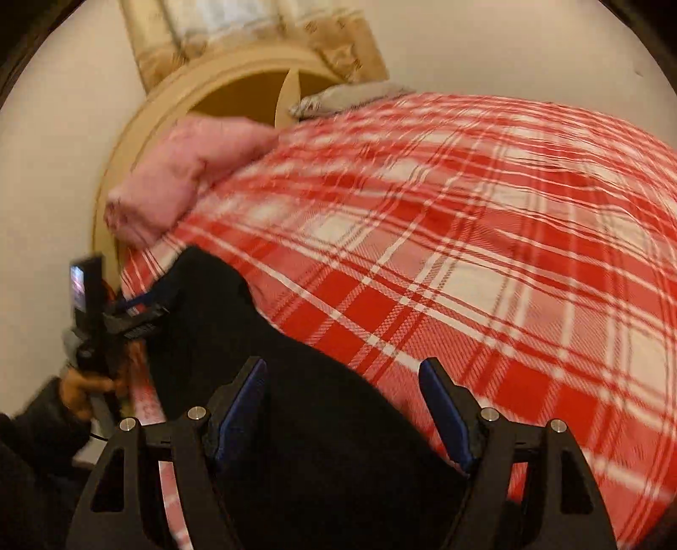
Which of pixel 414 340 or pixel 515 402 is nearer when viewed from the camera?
pixel 515 402

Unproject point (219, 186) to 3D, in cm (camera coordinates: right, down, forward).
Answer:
(-34.7, -30.2, 64.6)

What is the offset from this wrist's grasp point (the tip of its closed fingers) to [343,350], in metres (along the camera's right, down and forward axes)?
(0.001, 0.005, 0.054)

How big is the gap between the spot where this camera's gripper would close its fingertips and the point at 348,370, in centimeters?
3.7

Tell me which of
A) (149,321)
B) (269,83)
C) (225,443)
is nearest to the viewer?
(225,443)

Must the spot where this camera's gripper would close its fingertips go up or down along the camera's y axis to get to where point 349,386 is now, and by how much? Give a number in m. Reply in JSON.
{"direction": "down", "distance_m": 0.022}

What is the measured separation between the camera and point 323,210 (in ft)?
1.08

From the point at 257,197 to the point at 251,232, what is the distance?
0.14 metres

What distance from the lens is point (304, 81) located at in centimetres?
103.1

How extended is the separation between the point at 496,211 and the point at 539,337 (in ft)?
0.53

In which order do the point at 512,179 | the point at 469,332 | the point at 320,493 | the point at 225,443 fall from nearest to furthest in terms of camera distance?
1. the point at 225,443
2. the point at 320,493
3. the point at 469,332
4. the point at 512,179

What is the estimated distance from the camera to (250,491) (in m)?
0.11

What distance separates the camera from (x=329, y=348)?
187 millimetres

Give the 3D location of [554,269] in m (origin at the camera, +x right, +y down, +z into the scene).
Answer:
(0.180, -0.018, 0.164)

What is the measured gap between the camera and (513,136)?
1.245ft

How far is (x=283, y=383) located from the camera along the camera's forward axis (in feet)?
0.54

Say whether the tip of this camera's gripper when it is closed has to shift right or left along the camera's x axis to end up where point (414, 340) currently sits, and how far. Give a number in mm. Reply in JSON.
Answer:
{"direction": "right", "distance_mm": 49}

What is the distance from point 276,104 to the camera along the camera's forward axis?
1.01 metres

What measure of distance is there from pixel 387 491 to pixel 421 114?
2.750ft

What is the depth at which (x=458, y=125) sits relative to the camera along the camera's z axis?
1.528 ft

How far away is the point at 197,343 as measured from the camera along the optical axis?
0.22 meters

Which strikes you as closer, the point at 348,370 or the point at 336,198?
the point at 348,370

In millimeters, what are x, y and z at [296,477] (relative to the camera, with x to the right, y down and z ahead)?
(-24, 102, 115)

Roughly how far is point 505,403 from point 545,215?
21.5 centimetres

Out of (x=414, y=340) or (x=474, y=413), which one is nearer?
(x=474, y=413)

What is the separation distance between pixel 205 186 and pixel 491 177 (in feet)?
2.34

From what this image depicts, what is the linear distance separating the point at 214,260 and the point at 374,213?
0.685 ft
